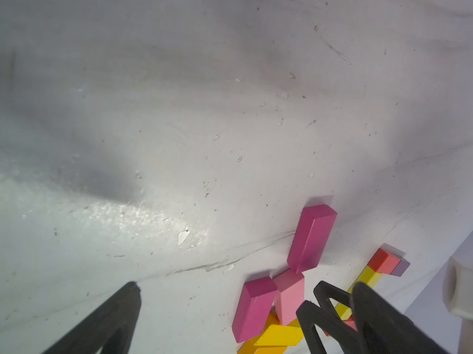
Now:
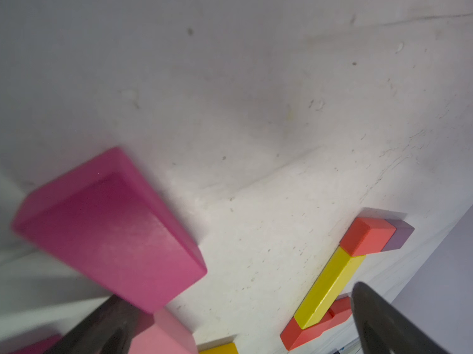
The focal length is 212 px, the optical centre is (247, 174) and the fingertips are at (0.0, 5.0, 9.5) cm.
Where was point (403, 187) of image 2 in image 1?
[406, 234]
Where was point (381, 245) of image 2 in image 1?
[391, 269]
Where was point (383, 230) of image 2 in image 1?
[393, 259]
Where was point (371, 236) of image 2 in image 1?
[387, 261]
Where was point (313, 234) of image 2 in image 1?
[358, 253]
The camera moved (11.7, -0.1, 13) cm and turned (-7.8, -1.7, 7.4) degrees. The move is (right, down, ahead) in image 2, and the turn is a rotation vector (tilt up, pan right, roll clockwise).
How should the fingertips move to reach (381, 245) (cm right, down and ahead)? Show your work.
Match in image 1: (391, 269)
Lens distortion: small, but non-square pixels can throw off triangulation
Depth by eye ~ 20.6 cm
Right of the camera ~ 13.0 cm
Down from the camera ~ 6.6 cm
From the fingertips = (right, down, depth) - fingertips = (13.0, 6.6, 20.6) - (0.0, 5.0, 9.5) = (13.0, 1.6, 11.1) cm
If I closed now, would that point be between the fingertips? no
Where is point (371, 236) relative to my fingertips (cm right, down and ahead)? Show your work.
Match in image 1: (387, 261)
Lens distortion: small
Without the rotation = (387, 261) rotated by (7.8, 1.7, -7.4) degrees = (399, 212)
Disparity in x = 399 - 371 = 28 px
Pixels from centre = 399 - 247 = 152 px
Depth = (focal length * move right - pixels from centre * move ahead) / disparity = (212 * 11.7 - 152 * 13) / 28 = (2480.4 - 1976) / 28 = 504.4 / 28 = 18.0 cm
Right of the camera ~ 10.6 cm
Down from the camera ~ 4.9 cm
From the fingertips = (right, down, depth) - fingertips = (10.6, 4.9, 18.0) - (0.0, 5.0, 9.5) = (10.6, -0.1, 8.5) cm
If I closed now, would that point be between the fingertips? no
